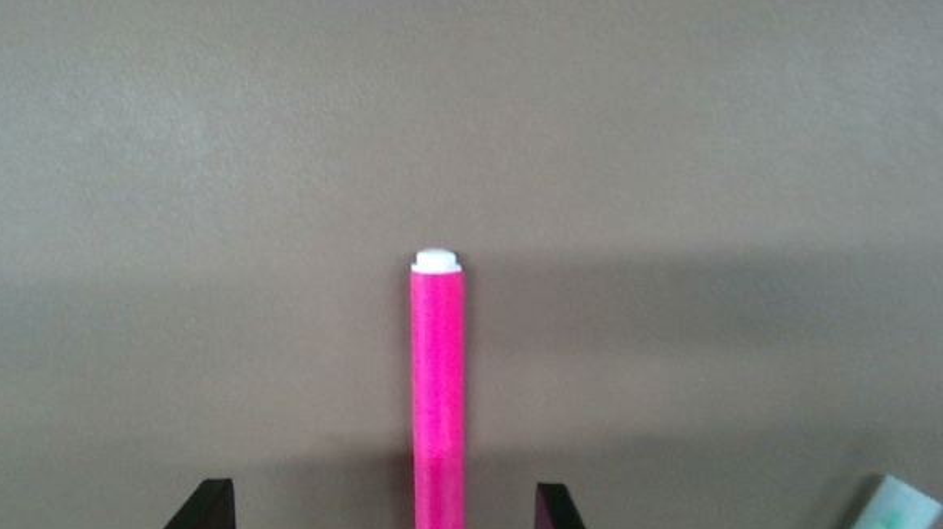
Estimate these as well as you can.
Q1. Would pushing the green pen at (898, 515) to the left, as seen from the camera, move it toward the magenta pen at (436, 277)?
A1. yes

Q2. To push the green pen at (898, 515) away from the gripper, which side of it should your hand go on, left or right, as seen from the camera?
A2. left

